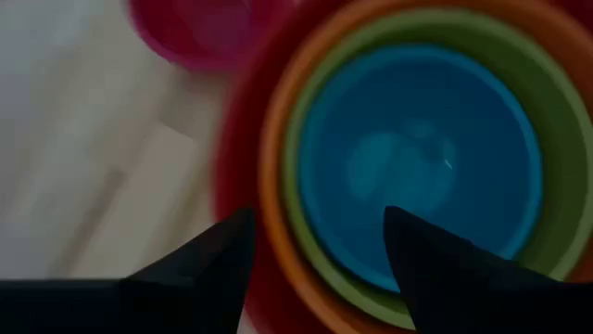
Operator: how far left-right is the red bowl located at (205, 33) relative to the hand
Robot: left 8.9 centimeters
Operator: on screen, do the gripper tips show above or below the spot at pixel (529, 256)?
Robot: above
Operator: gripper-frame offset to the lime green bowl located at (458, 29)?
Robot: right 9.0 centimeters, up 7.5 centimeters, forward 11.0 centimeters
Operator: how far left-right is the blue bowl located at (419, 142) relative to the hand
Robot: right 7.8 centimeters
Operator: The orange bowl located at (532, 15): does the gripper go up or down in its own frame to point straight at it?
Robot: up
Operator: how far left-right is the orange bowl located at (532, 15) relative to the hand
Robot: right 12.5 centimeters
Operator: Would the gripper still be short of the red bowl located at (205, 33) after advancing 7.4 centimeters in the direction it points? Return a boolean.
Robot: true
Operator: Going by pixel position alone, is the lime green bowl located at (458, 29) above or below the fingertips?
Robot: above
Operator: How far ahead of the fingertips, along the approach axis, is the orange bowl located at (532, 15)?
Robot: roughly 9.7 centimeters
